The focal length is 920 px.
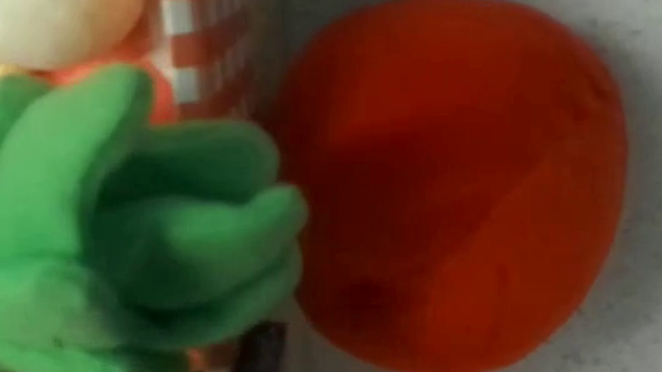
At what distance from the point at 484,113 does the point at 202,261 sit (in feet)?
0.218

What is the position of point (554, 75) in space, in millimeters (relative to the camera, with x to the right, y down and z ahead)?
(42, -20, 171)

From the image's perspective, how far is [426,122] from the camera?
0.532 feet

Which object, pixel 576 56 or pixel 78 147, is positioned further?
pixel 576 56

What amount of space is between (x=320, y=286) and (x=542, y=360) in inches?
3.90

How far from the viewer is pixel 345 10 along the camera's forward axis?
237 mm

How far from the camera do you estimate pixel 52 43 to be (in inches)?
6.71

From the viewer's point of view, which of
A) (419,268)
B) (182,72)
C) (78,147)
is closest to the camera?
(78,147)

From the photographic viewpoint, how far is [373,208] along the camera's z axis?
0.532 ft

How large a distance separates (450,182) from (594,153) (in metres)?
0.032

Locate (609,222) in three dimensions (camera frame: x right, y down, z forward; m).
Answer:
(0.055, 0.007, 0.180)

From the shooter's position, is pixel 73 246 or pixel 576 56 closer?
pixel 73 246

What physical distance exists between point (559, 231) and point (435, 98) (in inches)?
1.33

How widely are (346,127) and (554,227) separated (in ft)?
0.139

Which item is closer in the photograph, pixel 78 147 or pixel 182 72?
pixel 78 147

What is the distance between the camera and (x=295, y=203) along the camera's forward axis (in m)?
0.121

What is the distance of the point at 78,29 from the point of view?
16.9 centimetres

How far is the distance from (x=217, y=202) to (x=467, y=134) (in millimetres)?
57

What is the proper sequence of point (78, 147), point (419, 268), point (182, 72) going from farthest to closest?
point (419, 268)
point (182, 72)
point (78, 147)

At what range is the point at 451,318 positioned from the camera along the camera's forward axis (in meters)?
0.170

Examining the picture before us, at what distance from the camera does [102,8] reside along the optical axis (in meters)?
0.169

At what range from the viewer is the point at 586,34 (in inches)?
8.66

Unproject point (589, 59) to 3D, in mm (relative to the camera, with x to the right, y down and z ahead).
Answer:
(51, -25, 183)
